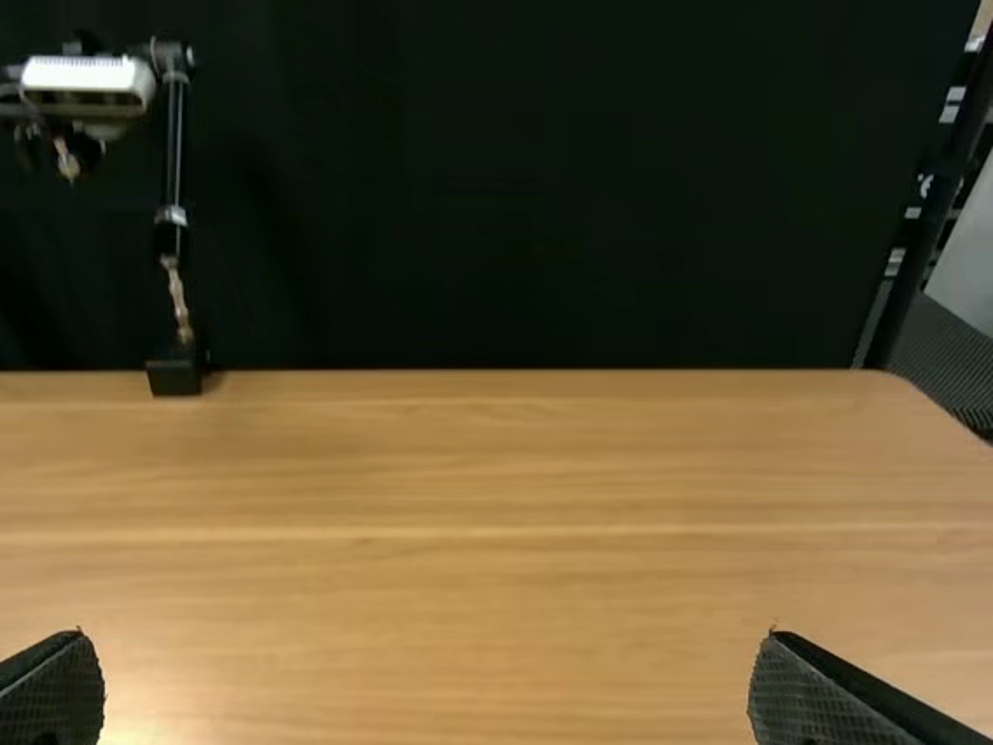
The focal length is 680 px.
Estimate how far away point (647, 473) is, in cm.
52.6
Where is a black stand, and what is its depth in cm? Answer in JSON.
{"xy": [175, 375], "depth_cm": 61.7}
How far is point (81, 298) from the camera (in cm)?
83.3
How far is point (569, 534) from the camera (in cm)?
46.7
